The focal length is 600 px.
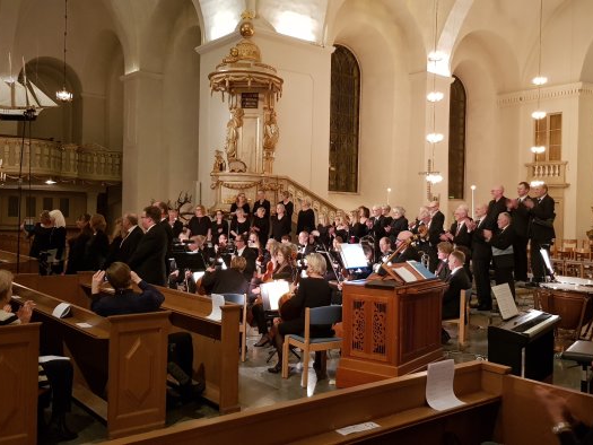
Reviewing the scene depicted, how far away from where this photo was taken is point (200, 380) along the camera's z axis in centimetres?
533

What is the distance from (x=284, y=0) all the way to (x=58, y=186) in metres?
9.82

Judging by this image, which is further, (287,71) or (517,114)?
(517,114)

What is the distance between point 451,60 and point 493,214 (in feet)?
34.8

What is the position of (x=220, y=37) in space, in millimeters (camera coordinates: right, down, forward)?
(-1827, -4476, 14761)

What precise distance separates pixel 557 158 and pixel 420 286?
15.4 m

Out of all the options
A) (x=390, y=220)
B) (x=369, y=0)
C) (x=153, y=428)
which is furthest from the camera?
(x=369, y=0)

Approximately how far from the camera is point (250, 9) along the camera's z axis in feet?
46.9

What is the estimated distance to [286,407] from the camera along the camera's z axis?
95.1 inches

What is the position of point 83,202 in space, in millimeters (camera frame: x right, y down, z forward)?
(-7276, -675, 21029)

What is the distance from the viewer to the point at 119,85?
21.9 meters

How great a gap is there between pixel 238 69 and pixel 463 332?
8.45 meters

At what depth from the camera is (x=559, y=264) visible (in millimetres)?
13310

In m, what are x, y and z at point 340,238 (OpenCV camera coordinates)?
(0.80, 0.29, 10.86)

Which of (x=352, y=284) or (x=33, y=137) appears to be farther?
(x=33, y=137)

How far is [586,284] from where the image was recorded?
22.2 ft

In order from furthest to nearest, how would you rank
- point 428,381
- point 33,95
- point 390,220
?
point 390,220, point 33,95, point 428,381

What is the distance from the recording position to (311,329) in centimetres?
561

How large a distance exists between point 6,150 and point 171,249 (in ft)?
32.8

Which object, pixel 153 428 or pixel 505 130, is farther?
pixel 505 130

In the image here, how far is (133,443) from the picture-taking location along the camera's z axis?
195cm

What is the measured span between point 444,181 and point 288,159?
5.92m

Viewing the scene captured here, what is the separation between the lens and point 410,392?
9.47 ft
